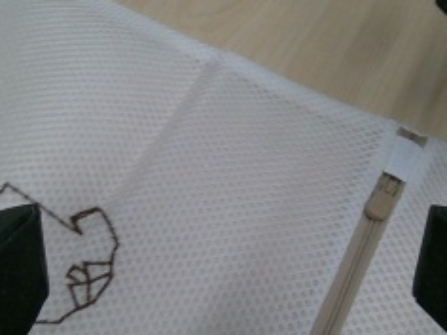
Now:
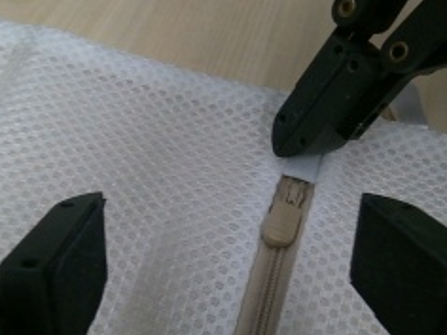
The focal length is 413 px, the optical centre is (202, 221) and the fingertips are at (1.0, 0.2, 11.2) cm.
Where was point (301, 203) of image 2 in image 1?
[394, 194]
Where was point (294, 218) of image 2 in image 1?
[388, 203]
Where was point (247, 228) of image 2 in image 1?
[352, 213]
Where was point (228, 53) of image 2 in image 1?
[347, 87]
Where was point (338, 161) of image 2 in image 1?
[422, 170]
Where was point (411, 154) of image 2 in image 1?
out of view
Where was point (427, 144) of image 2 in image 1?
out of view
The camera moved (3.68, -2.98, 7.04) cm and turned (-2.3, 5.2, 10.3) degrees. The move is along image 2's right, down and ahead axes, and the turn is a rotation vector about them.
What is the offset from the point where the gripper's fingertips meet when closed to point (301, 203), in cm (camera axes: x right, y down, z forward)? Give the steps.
In image 1: (394, 194)
Lens distortion: small
Corrected for the turn = (394, 194) rotated by (2.3, -5.2, -10.3) degrees = (342, 149)
Shift in y = 149 - 203 = -54 px
Pixels from centre = 149 - 221 = -72 px
Depth = (focal length × move down - pixels from centre × move ahead) / shift = (413 × (-2.98) - (-72) × 7.04) / (-54) = (-1230.74 - (-506.88)) / (-54) = -723.86 / (-54) = 13.4 cm
Right of the camera = (x - centre x) × depth / focal length = (301 - 202) × 13.4 / 413 = 3.2 cm
Down from the camera = (y - centre y) × depth / focal length = (203 - 221) × 13.4 / 413 = -0.6 cm
Offset = (right, down, depth) - fingertips = (3.2, -0.6, 13.4) - (1.0, 0.2, 11.2) = (2.2, -0.8, 2.2) cm
Is that point where the fingertips would close? no
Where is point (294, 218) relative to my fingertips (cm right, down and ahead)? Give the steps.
In image 1: (388, 203)
Lens distortion: small
Corrected for the turn = (388, 203) rotated by (2.3, -5.2, -10.3) degrees = (338, 159)
Shift in y = 159 - 218 = -59 px
Pixels from centre = 159 - 221 = -62 px
Depth = (focal length × move down - pixels from centre × move ahead) / shift = (413 × (-2.98) - (-62) × 7.04) / (-59) = (-1230.74 - (-436.48)) / (-59) = -794.26 / (-59) = 13.5 cm
Right of the camera = (x - centre x) × depth / focal length = (294 - 202) × 13.5 / 413 = 3.0 cm
Down from the camera = (y - centre y) × depth / focal length = (218 - 221) × 13.5 / 413 = -0.1 cm
Offset = (right, down, depth) - fingertips = (3.0, -0.1, 13.5) - (1.0, 0.2, 11.2) = (2.0, -0.3, 2.3) cm
Is that point where the fingertips would close? no
